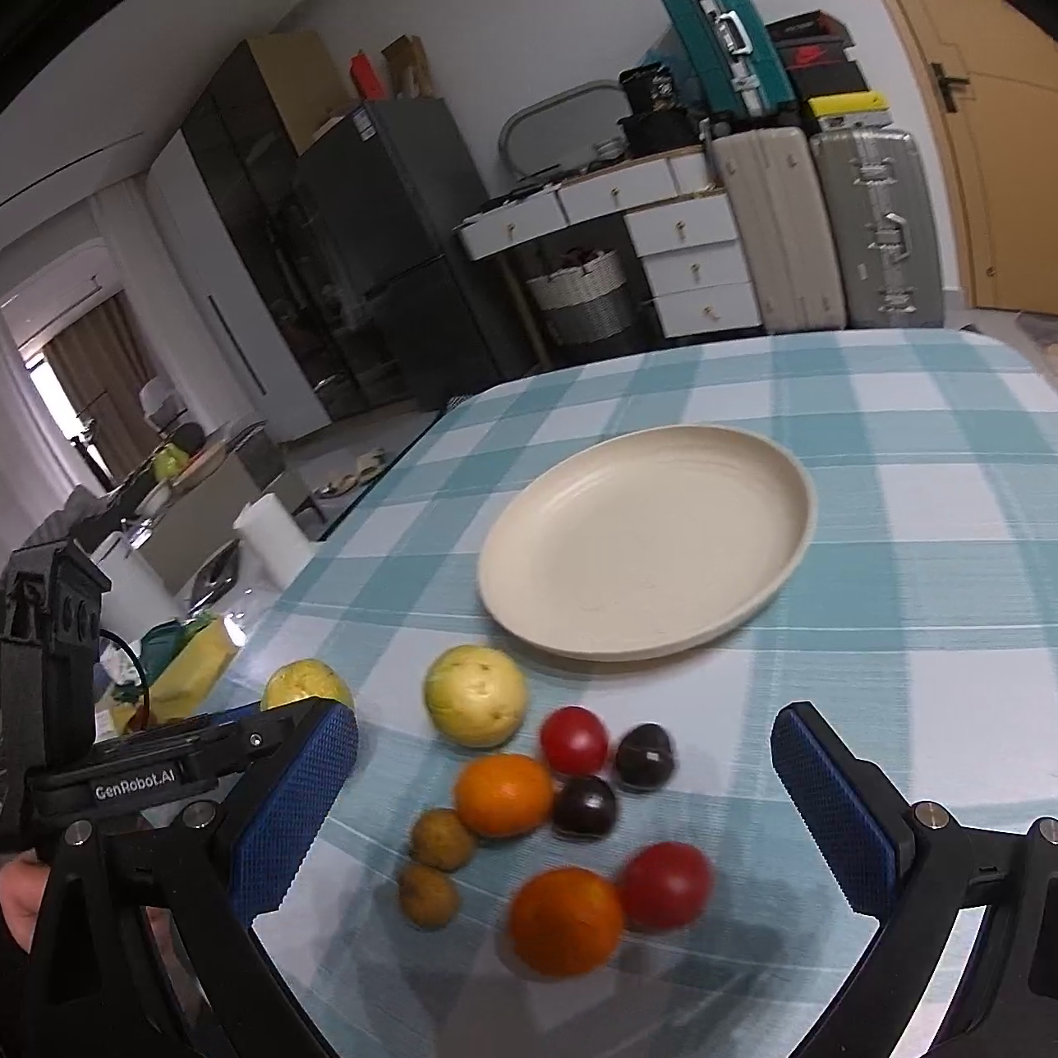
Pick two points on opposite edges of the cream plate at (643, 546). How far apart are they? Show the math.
Physical size ~ 19.1 cm
Edges: (480, 592), (815, 496)
Apparent size = sqrt((815 - 480)**2 + (592 - 496)**2) = 348 px
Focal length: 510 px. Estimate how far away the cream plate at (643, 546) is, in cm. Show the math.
Distance = focal length * physical size / apparent size = 510 * 19.1 / 348 = 28.0 cm
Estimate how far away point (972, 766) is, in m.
0.135
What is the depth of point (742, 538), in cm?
26.9
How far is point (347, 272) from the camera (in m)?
1.835
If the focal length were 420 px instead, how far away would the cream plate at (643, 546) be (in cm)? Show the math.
Distance = focal length * physical size / apparent size = 420 * 19.1 / 348 = 23.1 cm
